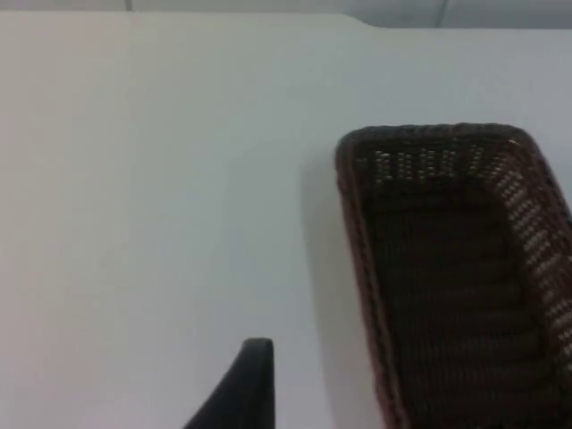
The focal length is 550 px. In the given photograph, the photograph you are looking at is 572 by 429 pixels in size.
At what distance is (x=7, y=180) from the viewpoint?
0.513 meters

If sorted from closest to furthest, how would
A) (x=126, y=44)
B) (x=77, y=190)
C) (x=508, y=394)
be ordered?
1. (x=508, y=394)
2. (x=77, y=190)
3. (x=126, y=44)

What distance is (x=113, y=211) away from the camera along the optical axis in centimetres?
50.4

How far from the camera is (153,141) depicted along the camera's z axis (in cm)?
55.5

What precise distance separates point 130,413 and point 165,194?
7.94 inches

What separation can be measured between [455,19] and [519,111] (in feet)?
0.616

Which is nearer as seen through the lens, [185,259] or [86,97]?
[185,259]

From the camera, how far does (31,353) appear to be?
0.425 metres

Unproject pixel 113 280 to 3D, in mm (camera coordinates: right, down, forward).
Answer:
(-149, 47, 465)

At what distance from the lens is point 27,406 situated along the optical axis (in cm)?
40.4

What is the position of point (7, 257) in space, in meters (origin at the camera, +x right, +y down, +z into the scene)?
(-0.239, 0.028, 0.469)

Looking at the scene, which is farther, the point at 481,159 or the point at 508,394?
the point at 481,159

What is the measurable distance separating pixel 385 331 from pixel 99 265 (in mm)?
248

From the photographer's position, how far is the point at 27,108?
56.6cm

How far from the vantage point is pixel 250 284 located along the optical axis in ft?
1.550

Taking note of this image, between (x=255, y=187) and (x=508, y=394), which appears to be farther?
(x=255, y=187)

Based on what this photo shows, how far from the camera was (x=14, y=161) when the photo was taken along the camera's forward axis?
1.729ft

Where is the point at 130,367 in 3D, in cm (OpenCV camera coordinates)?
(-12.3, 11.1, 42.5)

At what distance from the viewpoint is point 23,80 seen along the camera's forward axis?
23.18 inches

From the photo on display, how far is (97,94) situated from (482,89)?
0.430 metres

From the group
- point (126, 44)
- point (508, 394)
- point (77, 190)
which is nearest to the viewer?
point (508, 394)

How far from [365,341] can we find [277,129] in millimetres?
246

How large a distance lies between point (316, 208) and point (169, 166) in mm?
151
